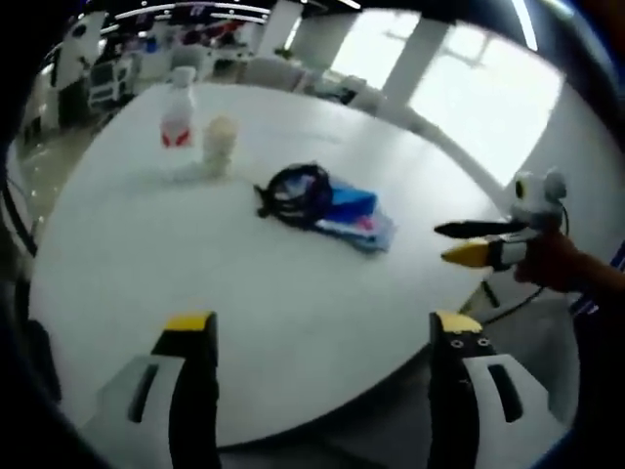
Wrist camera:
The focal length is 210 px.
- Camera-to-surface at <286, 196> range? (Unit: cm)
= 32.7
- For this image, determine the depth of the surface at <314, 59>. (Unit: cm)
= 368.6
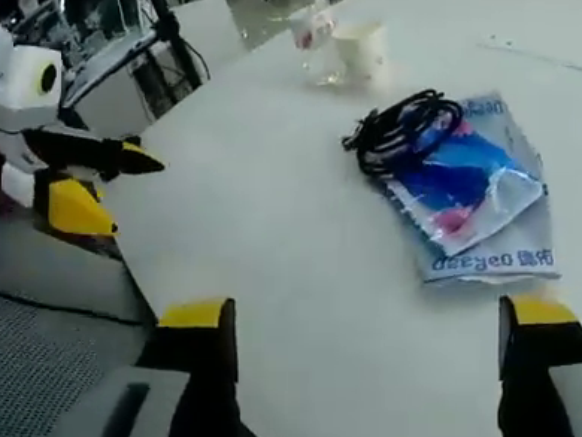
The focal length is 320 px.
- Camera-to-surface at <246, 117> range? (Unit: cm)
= 44.4
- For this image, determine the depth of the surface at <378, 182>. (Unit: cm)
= 28.5
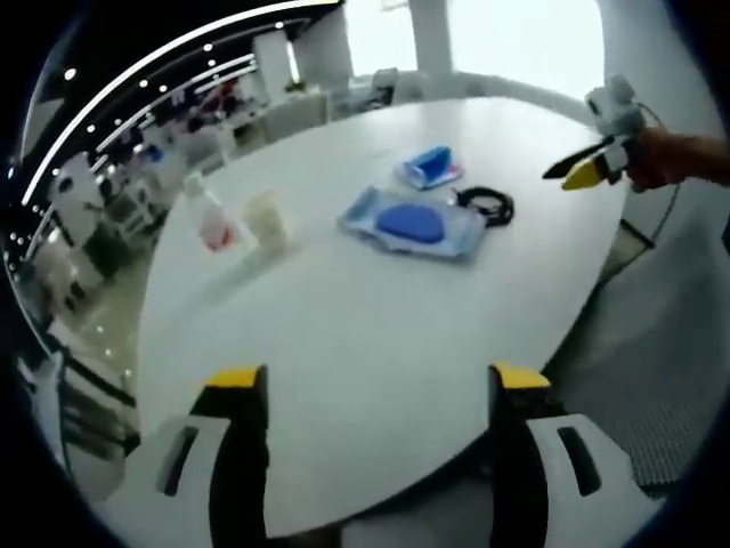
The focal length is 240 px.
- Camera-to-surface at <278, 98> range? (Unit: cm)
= 394.3
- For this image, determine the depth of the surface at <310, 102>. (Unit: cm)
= 119.6
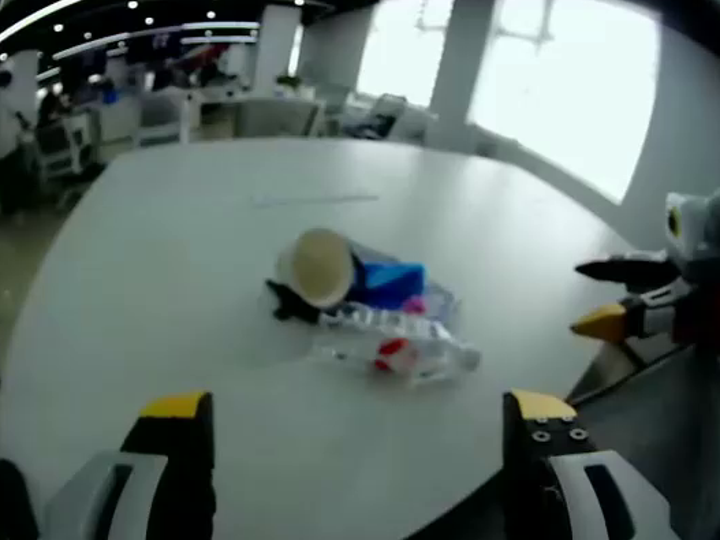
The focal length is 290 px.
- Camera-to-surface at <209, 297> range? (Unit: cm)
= 32.6
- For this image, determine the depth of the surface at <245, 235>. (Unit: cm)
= 44.9
